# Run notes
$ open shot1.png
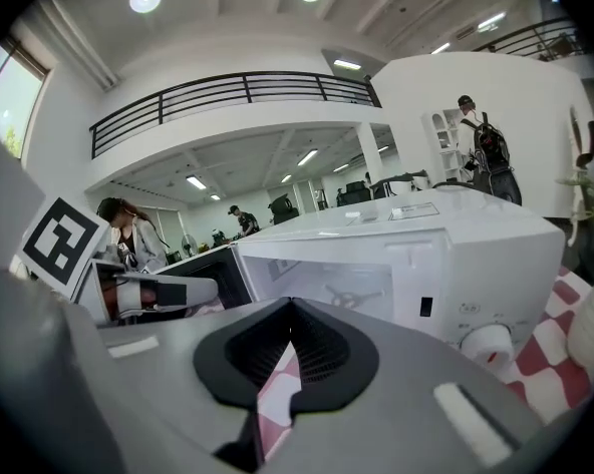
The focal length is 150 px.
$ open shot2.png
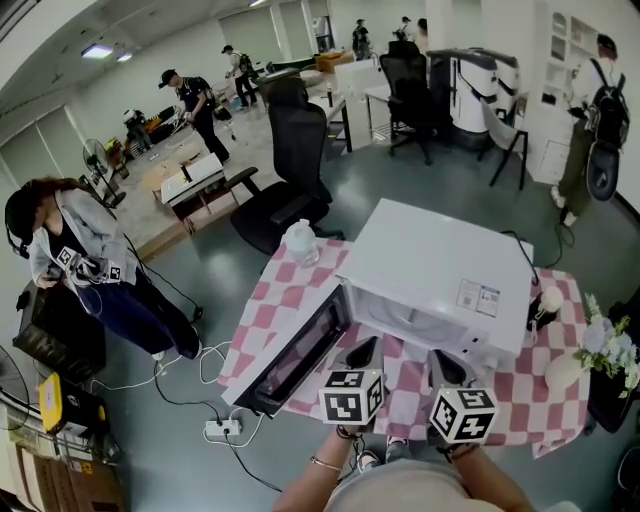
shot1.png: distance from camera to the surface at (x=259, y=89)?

1.84 meters

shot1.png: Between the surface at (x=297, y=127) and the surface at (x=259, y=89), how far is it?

0.95 meters

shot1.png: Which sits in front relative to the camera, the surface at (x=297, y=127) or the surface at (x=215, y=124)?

the surface at (x=215, y=124)

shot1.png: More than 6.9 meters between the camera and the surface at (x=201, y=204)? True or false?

false

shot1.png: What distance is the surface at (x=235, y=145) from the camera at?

2.20 meters

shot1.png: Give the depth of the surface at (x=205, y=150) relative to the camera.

2.03 meters

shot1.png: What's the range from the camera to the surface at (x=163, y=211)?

3.36 meters

